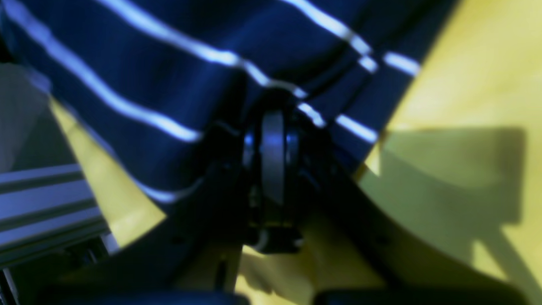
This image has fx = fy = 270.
Question: Distance, the spot at pixel (x=489, y=91) to the striped fabric near (x=166, y=63)? (in inches) Digits only.
Answer: 4.8

Question: Tell me the distance from the viewpoint to the spot at pixel (x=168, y=16). (in inches) Digits only.
Answer: 4.3

Question: Camera-to-spot at pixel (x=489, y=91) range? (in inches) Digits only.
Answer: 3.4

Question: From this vantage point, how far off is the striped fabric near (x=166, y=63)? (in inches) Digits only.
Answer: 4.5

Question: Is the spot at pixel (x=170, y=133) or is the spot at pixel (x=318, y=56) the farther one from the camera?
Answer: spot at pixel (x=170, y=133)

